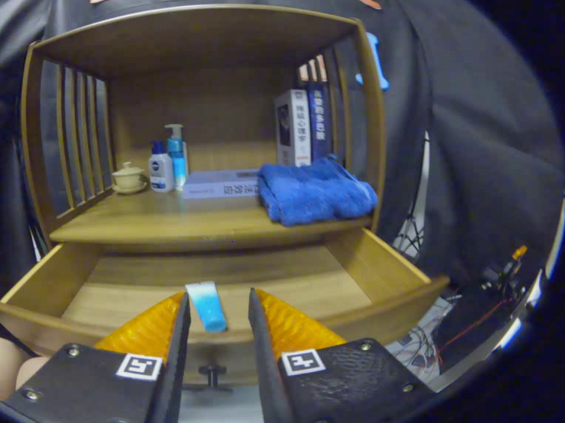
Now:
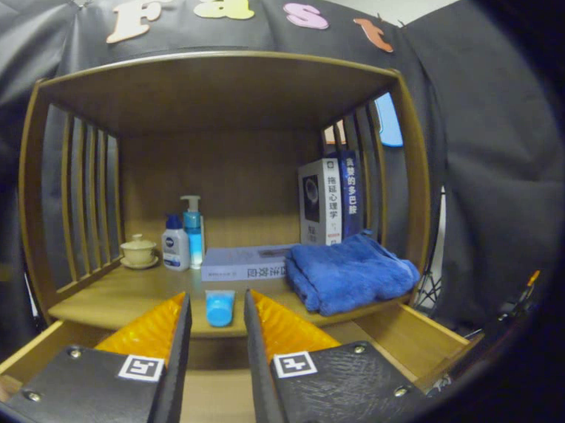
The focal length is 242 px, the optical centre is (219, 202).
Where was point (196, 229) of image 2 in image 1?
[179, 153]
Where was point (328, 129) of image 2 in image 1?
[303, 67]
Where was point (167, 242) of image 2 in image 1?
[153, 166]
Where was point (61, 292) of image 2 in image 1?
[61, 218]
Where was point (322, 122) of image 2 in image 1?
[297, 60]
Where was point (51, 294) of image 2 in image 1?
[52, 221]
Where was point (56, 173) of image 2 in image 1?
[50, 120]
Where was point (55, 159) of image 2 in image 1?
[49, 107]
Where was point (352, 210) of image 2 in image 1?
[320, 136]
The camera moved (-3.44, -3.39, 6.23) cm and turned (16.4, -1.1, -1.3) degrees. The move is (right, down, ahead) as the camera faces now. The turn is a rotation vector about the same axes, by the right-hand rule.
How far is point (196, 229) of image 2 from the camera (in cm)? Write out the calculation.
Match in image 1: (179, 153)
Lens distortion: too large to triangulate
Estimated depth ~ 52.5 cm
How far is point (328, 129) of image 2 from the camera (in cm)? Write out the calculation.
Match in image 1: (303, 67)
Lens distortion: too large to triangulate
Estimated depth ~ 56.7 cm
